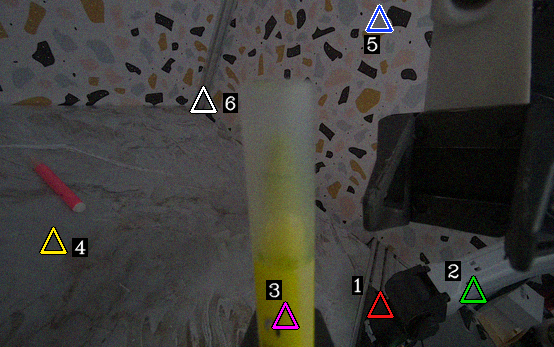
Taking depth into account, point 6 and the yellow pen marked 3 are 35.0 inches apart.
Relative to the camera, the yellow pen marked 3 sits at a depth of 2.1 inches.
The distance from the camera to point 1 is 18.6 inches.
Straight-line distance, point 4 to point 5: 29.5 inches.
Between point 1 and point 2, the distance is 7.5 inches.
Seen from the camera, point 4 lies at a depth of 12.5 inches.
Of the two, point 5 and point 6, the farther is point 6.
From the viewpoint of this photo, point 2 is 12.9 inches away.
